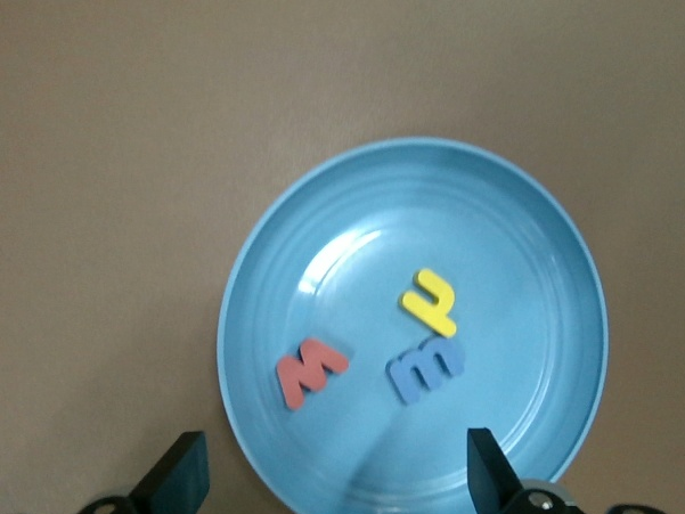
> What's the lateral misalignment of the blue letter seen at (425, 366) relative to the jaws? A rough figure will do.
4 cm to the right, approximately.
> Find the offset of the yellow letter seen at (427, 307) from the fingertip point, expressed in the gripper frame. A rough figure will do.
The yellow letter seen at (427, 307) is 4 cm to the right, 4 cm up and 7 cm forward.
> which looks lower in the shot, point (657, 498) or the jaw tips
In the shot, point (657, 498) appears lower than the jaw tips.
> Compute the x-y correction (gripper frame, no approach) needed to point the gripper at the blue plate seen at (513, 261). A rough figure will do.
Jog 9 cm to the right and 6 cm up.
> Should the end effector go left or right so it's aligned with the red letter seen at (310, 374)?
I'm going with left.
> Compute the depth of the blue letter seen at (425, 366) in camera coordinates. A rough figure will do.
23 cm, roughly.
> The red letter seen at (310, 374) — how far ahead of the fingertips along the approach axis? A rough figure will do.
Approx. 5 cm.
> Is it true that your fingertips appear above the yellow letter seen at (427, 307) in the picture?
No.
